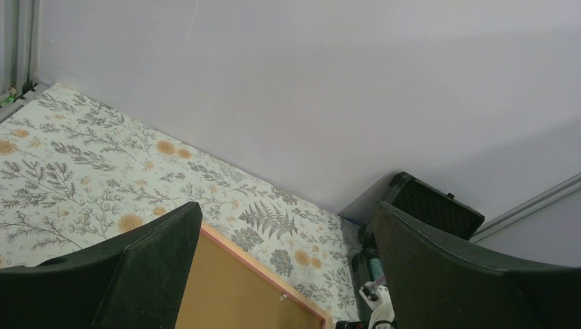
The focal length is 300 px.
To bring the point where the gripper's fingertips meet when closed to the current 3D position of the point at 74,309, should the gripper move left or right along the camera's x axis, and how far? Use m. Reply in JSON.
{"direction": "left", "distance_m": 0.043}

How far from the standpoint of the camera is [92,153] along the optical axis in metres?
0.531

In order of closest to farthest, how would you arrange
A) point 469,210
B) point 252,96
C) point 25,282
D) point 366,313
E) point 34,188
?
point 25,282
point 34,188
point 252,96
point 366,313
point 469,210

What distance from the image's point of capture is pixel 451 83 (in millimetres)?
578

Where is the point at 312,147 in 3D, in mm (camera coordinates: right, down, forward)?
(48, -48, 687)

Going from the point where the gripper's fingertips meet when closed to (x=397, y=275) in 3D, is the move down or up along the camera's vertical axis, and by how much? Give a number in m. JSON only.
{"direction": "down", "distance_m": 0.023}

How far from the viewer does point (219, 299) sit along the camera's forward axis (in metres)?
0.494

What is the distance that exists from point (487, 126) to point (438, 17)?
0.291 m

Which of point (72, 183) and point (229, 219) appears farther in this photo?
point (229, 219)

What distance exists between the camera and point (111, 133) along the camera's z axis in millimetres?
580

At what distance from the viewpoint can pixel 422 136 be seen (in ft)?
2.186

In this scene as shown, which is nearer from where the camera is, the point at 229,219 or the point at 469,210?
the point at 229,219

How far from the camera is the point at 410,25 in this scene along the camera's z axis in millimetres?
503

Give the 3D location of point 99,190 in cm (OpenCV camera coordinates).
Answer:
(-32.7, 3.9, 49.5)

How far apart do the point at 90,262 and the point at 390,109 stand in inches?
24.48

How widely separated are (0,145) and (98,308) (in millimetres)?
565

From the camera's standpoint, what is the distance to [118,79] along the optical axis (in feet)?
1.887

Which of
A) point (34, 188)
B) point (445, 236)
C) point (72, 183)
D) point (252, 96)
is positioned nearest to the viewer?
point (445, 236)

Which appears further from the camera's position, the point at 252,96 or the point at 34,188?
the point at 252,96

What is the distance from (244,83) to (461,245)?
21.48 inches

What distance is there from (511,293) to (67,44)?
69.9 centimetres

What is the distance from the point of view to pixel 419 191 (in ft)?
2.335

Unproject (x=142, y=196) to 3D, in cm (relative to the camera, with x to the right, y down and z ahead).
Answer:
(-27.3, 5.3, 53.6)

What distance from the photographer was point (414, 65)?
0.553 metres

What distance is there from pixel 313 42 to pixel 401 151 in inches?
13.22

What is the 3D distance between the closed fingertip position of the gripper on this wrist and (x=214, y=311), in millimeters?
413

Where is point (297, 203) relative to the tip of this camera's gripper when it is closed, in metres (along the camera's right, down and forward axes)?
(0.017, 0.077, 0.627)
